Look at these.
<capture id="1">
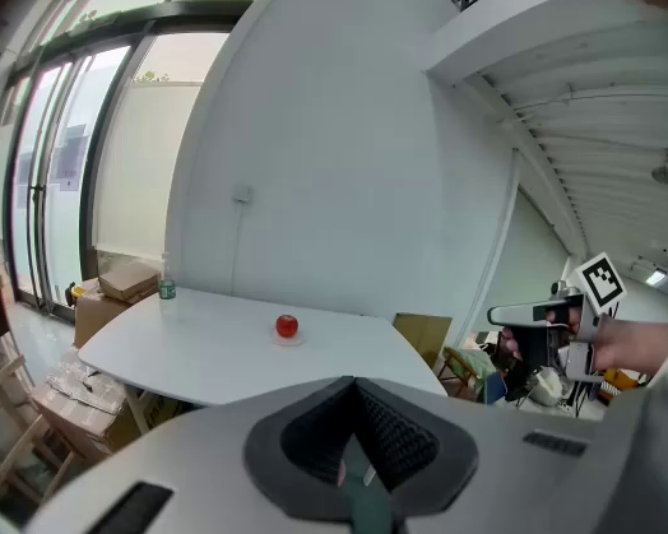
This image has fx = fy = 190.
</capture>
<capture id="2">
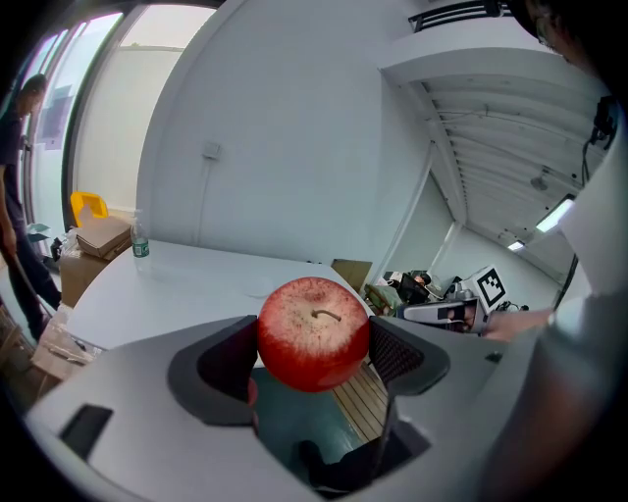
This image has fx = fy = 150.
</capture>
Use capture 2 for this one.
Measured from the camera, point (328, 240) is 116 cm away.
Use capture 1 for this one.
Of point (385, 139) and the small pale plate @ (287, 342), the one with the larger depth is point (385, 139).
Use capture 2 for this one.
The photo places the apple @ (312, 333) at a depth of 7 cm.
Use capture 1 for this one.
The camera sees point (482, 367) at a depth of 100 cm.
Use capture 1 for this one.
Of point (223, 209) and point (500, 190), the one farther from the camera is point (500, 190).
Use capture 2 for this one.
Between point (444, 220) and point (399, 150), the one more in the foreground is point (399, 150).
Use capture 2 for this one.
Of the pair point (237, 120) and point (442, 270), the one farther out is point (442, 270).
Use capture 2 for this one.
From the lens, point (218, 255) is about 65 cm away.
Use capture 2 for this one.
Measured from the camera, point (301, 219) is 96 cm away.
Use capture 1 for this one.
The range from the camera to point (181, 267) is 83 cm.
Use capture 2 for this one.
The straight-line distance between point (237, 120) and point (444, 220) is 464 cm.
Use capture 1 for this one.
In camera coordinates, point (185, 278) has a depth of 84 cm.
